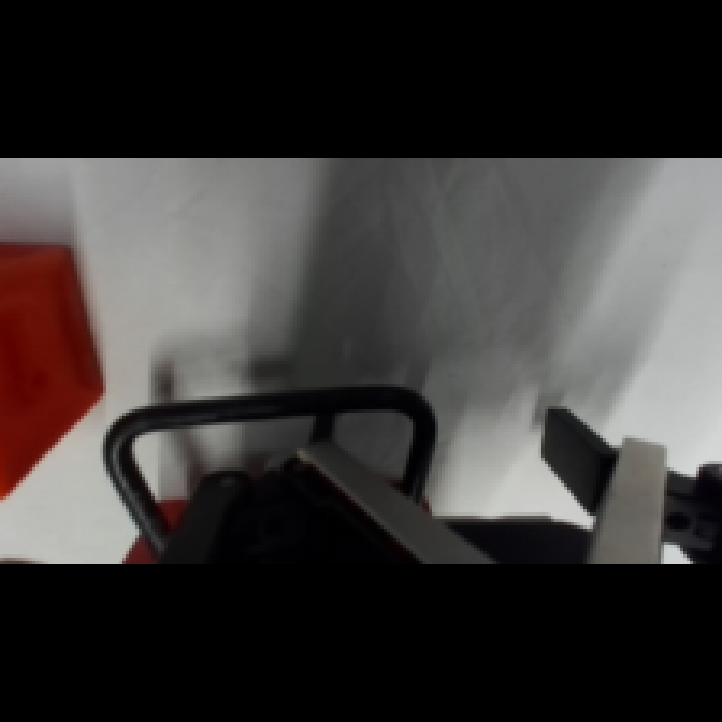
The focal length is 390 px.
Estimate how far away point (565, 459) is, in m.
0.131
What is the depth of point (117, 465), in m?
0.117
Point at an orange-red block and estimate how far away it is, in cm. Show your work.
Pixel: (49, 378)
Edges: (51, 246), (51, 449)
Size in the image = 449 − 246 = 203 px
Physical size ≈ 6.2 cm
Depth = focal length × physical size / size in the image = 390 × 6.2 / 203 = 11.9 cm
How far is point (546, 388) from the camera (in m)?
0.162
